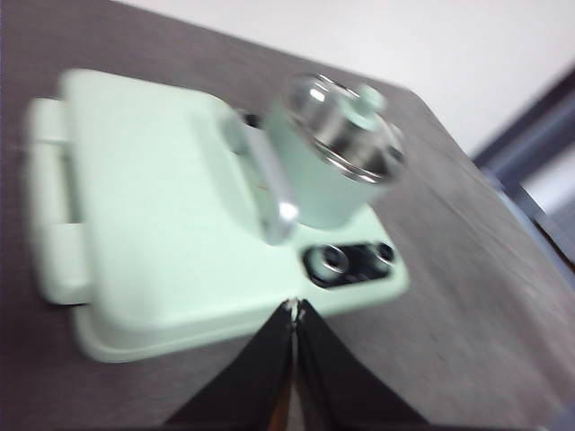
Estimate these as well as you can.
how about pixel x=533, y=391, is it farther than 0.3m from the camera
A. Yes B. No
A
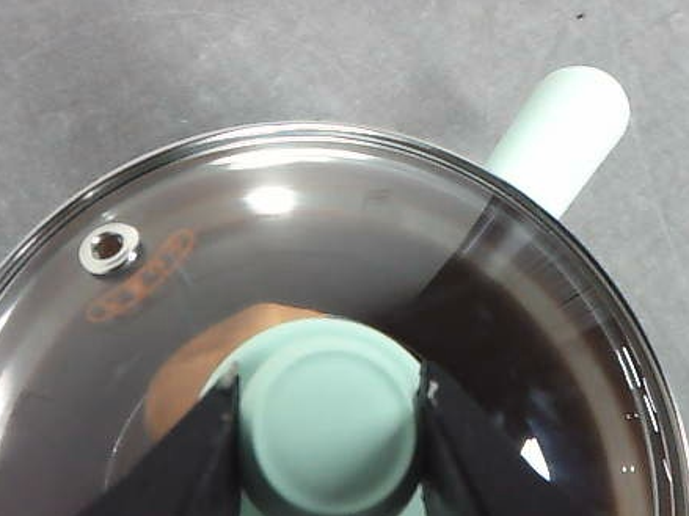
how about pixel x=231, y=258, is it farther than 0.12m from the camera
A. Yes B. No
A
